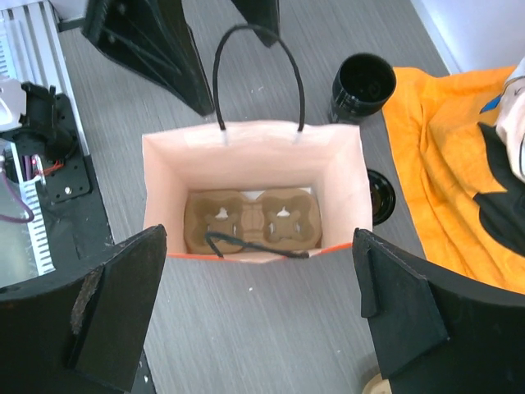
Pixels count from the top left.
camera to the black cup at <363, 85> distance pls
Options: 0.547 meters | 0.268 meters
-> 0.547 meters
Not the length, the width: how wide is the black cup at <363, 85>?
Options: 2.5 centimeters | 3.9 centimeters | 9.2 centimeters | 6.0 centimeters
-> 9.2 centimeters
